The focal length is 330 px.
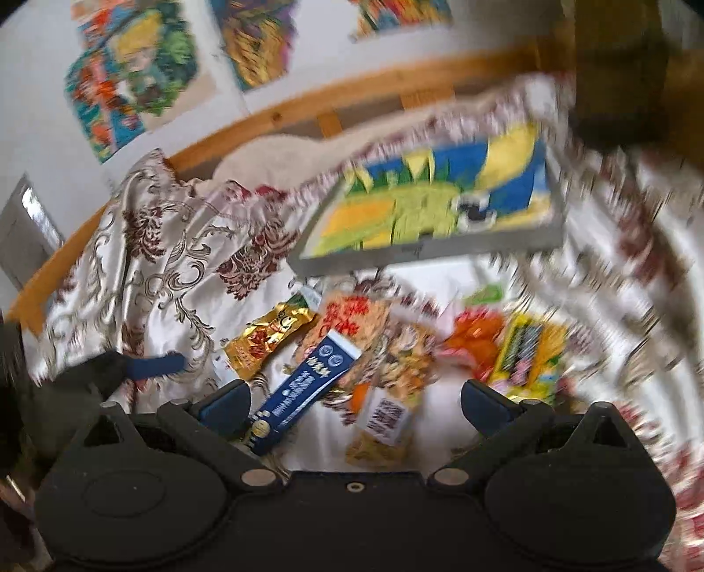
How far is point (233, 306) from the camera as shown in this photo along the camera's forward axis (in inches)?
17.84

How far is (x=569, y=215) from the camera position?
1.013 ft

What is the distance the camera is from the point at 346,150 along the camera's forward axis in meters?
0.602

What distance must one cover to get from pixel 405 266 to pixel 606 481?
1.091ft

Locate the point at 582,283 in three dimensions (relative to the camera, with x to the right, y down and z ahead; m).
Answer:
(0.220, -0.020, 0.266)

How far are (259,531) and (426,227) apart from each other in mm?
400

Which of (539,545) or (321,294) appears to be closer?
(539,545)

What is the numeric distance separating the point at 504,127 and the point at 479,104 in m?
0.103

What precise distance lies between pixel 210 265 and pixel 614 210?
0.586 metres

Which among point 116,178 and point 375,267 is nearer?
point 375,267

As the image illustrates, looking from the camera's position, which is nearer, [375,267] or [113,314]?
[375,267]

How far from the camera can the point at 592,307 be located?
0.814 ft

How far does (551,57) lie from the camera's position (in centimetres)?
44.6

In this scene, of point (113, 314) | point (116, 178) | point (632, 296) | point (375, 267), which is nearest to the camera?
point (632, 296)

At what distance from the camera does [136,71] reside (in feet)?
1.833

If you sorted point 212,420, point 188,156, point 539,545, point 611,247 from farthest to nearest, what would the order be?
point 188,156, point 611,247, point 212,420, point 539,545

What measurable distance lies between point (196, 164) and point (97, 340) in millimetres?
519

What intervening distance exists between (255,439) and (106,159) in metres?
1.012

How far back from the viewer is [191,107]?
25.74 inches

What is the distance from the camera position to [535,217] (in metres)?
0.318

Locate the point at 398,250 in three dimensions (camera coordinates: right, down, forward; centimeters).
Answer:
(4.6, -5.9, 36.1)

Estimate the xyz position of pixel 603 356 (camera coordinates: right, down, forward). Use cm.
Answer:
(20.5, 4.4, 21.5)

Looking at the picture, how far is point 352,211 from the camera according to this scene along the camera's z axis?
1.688 ft
